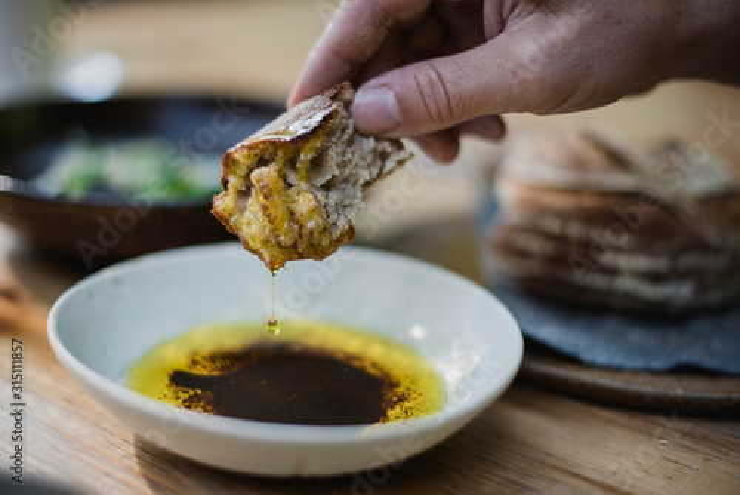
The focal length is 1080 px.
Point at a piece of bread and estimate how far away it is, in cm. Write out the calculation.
Position in the image: (302, 180)
Edge pixels: (240, 237), (357, 132)
Size in the image = √((357 - 240)² + (237 - 132)²) = 157 px
Real size ≈ 5.0 cm
Depth = focal length × real size / size in the image = 1080 × 5.0 / 157 = 34.4 cm
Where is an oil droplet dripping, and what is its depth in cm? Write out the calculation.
Position in the image: (274, 317)
Edge pixels: (273, 334), (276, 268)
Size in the image = √((276 - 273)² + (334 - 268)²) = 66 px
Real size ≈ 2.4 cm
Depth = focal length × real size / size in the image = 1080 × 2.4 / 66 = 39.3 cm
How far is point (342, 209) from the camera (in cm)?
35.8
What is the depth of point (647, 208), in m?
0.443
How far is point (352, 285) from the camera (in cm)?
41.5
